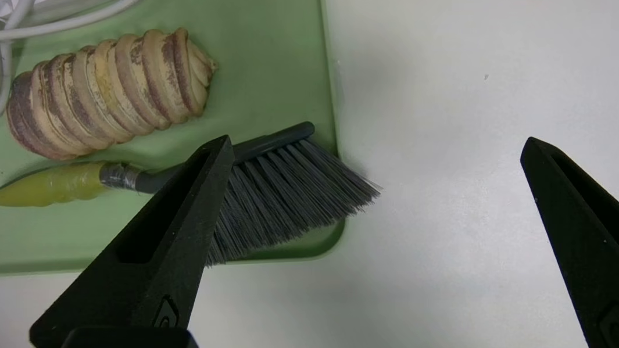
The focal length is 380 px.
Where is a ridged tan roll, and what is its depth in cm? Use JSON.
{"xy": [111, 92], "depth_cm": 24.8}
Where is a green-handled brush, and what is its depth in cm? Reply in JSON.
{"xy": [294, 190], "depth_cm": 24.0}
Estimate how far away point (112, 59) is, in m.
0.24
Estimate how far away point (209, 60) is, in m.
0.27
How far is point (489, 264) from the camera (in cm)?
27.6
